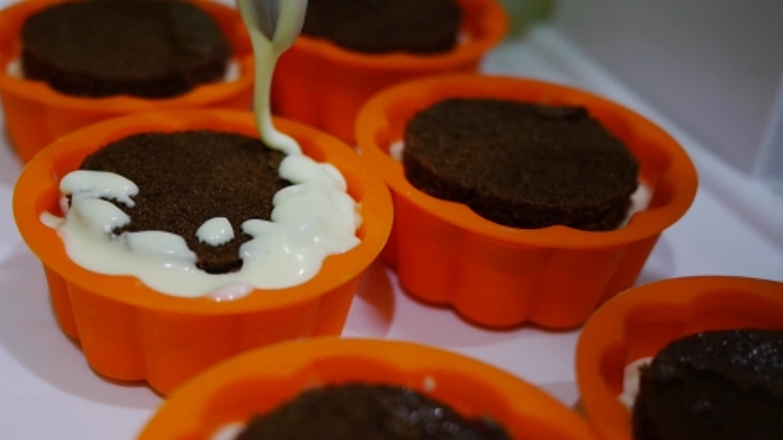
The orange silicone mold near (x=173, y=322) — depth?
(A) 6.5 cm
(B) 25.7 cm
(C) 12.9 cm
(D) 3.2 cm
B

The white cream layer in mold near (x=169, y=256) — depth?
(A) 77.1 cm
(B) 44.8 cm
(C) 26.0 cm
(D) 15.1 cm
C

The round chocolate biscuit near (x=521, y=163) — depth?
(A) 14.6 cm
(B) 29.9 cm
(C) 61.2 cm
B

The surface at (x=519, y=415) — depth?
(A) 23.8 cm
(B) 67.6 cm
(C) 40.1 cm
A

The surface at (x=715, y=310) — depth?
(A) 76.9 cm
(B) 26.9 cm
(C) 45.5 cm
B

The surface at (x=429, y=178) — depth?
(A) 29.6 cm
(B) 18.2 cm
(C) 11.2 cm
A

